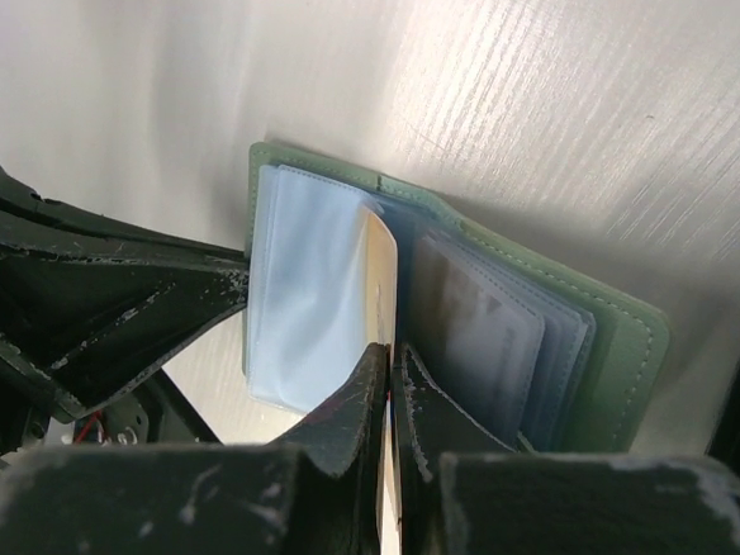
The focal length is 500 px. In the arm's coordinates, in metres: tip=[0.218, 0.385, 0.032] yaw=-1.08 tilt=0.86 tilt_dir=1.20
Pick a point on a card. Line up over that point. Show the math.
Card: pixel (378, 274)
Spot straight below the gripper: (431, 332)
Gap right in the image ≈ -0.010 m
Gap up in the image ≈ 0.021 m
Image right, in the arm's axes = (cos(yaw), sin(yaw)) = (cos(-1.08), sin(-1.08)) = (0.471, -0.882)
Image up, in the arm's axes = (-sin(yaw), cos(yaw)) = (0.882, 0.471)
Move = gap right × image right + gap up × image up = -0.010 × (0.471, -0.882) + 0.021 × (0.882, 0.471) = (0.014, 0.019) m
New position = tip + move = (0.218, 0.385) + (0.014, 0.019) = (0.232, 0.404) m
Length of the move = √(0.014² + 0.019²) = 0.024 m
Lined up to begin with (within 0.02 m)? 0.024 ≥ 0.02, so no
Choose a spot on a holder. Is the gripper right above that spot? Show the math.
Holder: pixel (621, 357)
Spot straight below the gripper: (431, 332)
Gap right in the image ≈ 0.061 m
Gap up in the image ≈ 0.010 m, after correcting for the viewing angle (in raw pixels, the point is below the landing spot)
Image right, in the arm's axes = (cos(yaw), sin(yaw)) = (cos(-1.08), sin(-1.08)) = (0.471, -0.882)
Image up, in the arm's axes = (-sin(yaw), cos(yaw)) = (0.882, 0.471)
Move = gap right × image right + gap up × image up = 0.061 × (0.471, -0.882) + 0.010 × (0.882, 0.471) = (0.038, -0.049) m
New position = tip + move = (0.218, 0.385) + (0.038, -0.049) = (0.256, 0.336) m
Length of the move = √(0.038² + (-0.049)²) = 0.062 m
Lined up (within 0.02 m)? 0.062 ≥ 0.02, so no
